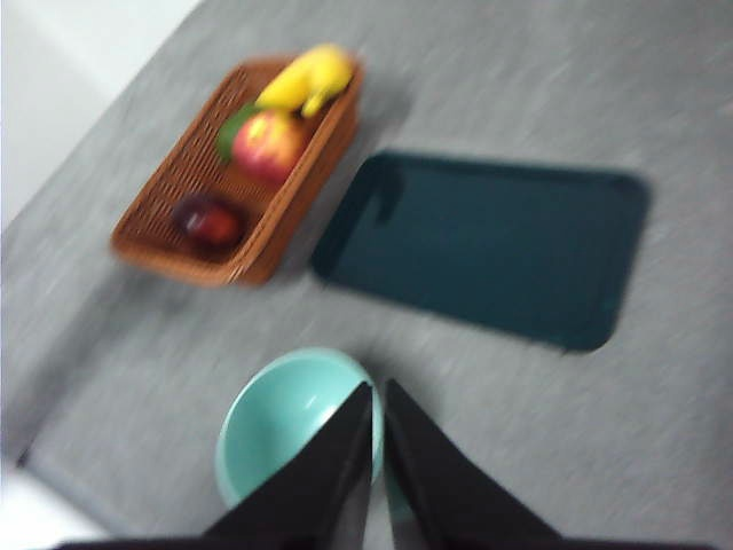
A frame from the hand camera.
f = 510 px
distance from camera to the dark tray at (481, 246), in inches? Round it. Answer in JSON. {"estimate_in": 17}
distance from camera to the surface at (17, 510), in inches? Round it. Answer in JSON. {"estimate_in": 19}
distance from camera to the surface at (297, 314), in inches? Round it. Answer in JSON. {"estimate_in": 18}
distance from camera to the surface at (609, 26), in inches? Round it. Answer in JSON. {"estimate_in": 20}
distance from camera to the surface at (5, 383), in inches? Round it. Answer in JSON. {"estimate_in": 22}
